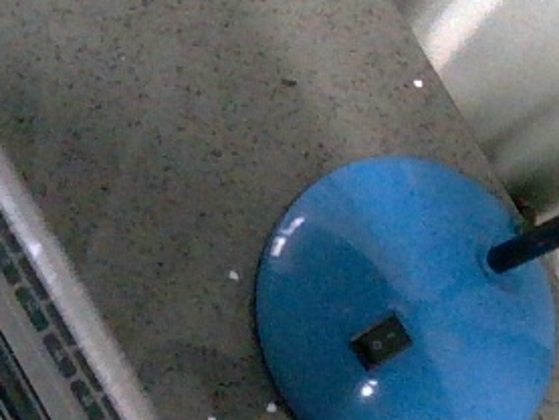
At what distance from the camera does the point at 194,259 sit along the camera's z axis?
324 mm

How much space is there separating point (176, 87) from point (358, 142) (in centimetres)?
8.3

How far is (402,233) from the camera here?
335mm

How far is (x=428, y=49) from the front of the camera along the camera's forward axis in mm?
400

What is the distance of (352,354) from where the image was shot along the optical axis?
313 millimetres

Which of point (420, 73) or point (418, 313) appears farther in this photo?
point (420, 73)

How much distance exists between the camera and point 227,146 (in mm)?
347

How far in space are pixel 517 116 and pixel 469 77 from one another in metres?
0.03

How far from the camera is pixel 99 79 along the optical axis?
1.113ft

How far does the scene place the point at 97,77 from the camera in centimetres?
33.9

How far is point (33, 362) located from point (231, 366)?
7.2 centimetres

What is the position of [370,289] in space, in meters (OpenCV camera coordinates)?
(0.037, 0.032, 0.323)

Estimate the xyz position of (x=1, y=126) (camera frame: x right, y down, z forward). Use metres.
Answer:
(-0.104, -0.031, 0.320)

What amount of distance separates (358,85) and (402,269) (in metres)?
0.10

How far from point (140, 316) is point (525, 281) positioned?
16.6cm

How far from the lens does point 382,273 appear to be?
0.33 metres

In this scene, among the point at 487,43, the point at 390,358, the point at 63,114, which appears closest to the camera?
the point at 390,358

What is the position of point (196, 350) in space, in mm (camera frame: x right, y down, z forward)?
(-31, 54, 311)

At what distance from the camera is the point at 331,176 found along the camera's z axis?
34.7 cm

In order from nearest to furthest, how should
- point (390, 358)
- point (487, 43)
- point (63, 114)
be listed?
1. point (390, 358)
2. point (63, 114)
3. point (487, 43)

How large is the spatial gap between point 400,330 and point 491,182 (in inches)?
4.55

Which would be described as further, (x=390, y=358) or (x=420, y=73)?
(x=420, y=73)
